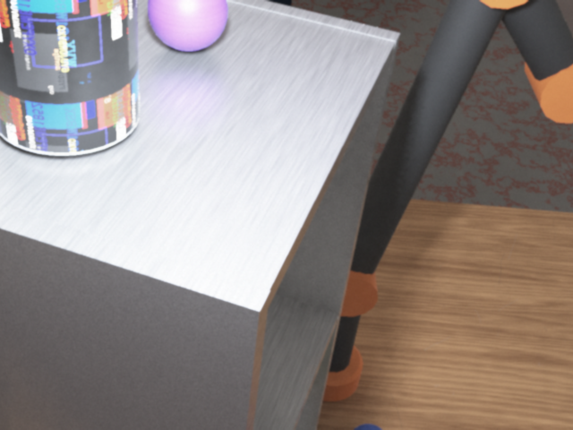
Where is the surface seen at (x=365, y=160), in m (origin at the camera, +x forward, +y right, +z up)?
(0.518, 0.052, 0.036)

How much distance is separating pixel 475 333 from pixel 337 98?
61.4 centimetres

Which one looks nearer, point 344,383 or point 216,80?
point 216,80

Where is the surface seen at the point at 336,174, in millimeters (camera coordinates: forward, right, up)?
(533, 34, 28)

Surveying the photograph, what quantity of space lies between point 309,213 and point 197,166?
5.6cm

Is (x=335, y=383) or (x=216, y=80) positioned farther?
(x=335, y=383)

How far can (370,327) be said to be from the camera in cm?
93.9

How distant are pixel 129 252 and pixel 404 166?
396mm

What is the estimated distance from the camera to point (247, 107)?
391 mm

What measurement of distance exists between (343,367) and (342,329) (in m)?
0.065

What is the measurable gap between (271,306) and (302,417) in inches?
5.87

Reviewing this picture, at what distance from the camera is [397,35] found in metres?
0.467

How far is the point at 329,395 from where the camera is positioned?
0.839m

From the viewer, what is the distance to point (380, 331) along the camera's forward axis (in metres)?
0.937

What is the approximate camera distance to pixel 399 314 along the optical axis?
0.960m

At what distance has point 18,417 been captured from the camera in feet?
1.285

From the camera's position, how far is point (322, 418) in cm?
83.3

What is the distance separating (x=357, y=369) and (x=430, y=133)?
0.312 m

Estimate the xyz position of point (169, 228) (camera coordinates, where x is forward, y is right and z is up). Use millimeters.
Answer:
(316, -47, -6)

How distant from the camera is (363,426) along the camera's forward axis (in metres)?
0.783
